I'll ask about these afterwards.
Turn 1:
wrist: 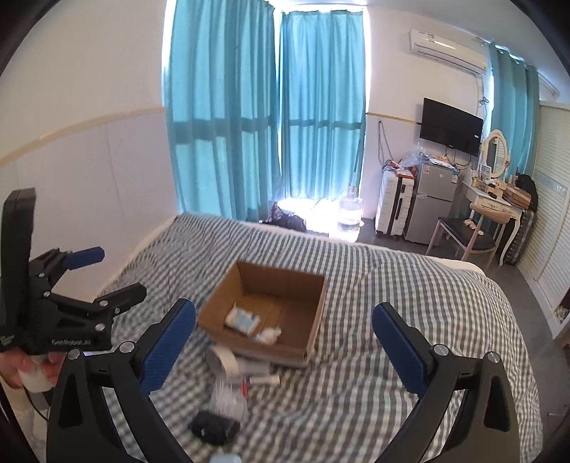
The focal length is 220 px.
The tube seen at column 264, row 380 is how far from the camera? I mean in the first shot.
35.8 cm
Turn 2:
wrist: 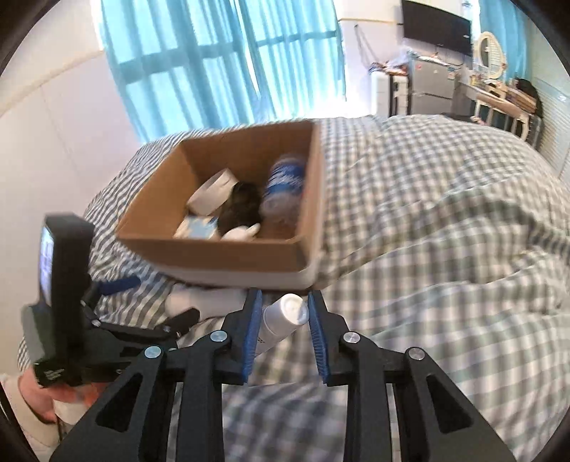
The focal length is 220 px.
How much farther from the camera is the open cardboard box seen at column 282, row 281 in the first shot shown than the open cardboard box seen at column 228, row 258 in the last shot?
33.5 cm
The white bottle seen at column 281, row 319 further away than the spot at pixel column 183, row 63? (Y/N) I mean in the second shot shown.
N
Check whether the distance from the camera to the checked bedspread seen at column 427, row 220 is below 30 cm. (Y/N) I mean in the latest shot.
Y
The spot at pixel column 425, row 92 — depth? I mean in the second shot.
118.4 cm
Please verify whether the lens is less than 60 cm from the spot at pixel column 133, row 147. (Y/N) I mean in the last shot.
N
